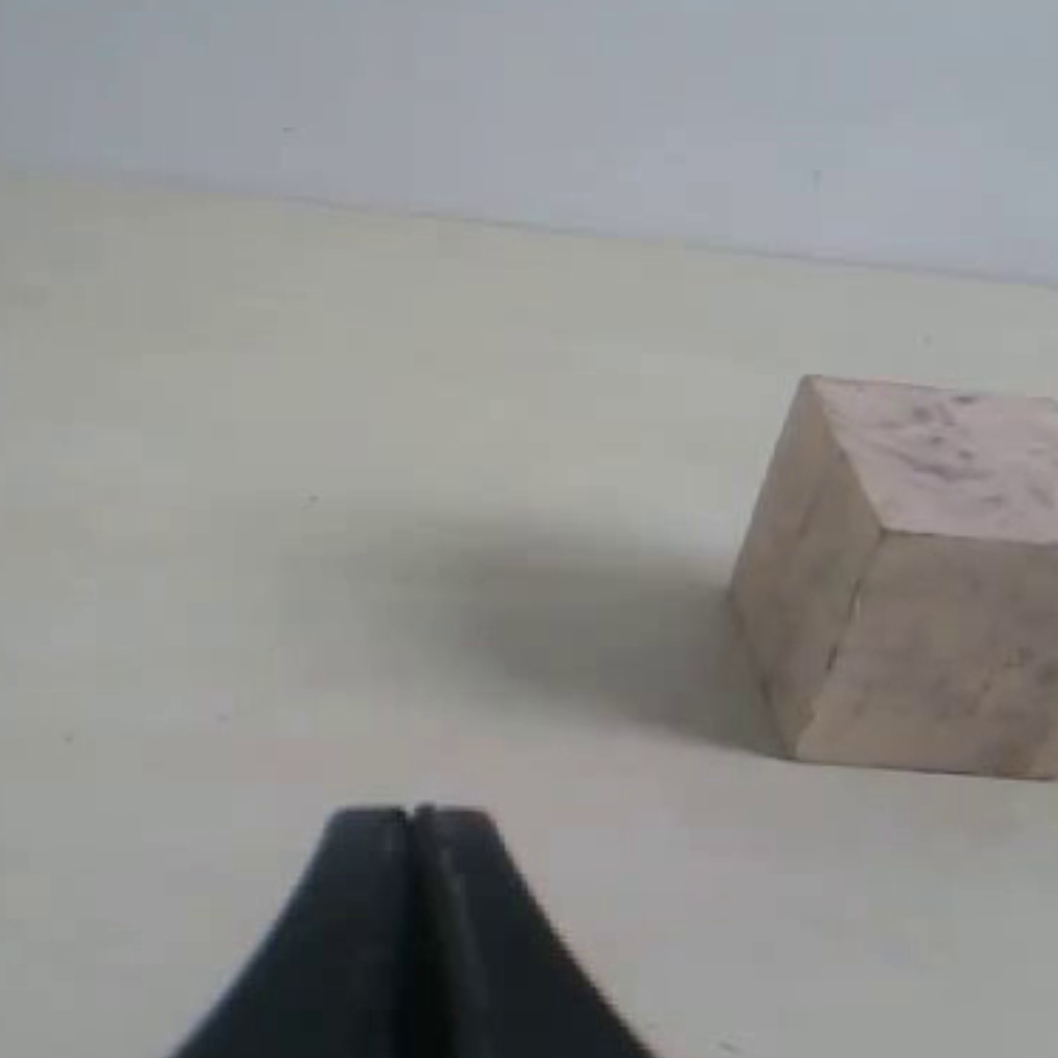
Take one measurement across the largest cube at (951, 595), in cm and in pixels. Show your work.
Physical size: about 10.2 cm
Opposite edges: (935, 769), (970, 396)
Size in pixels = sqrt((970 - 935)^2 + (769 - 396)^2) = 375 px
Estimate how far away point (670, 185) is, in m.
0.64
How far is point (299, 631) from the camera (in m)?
0.40
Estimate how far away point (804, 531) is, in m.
0.38
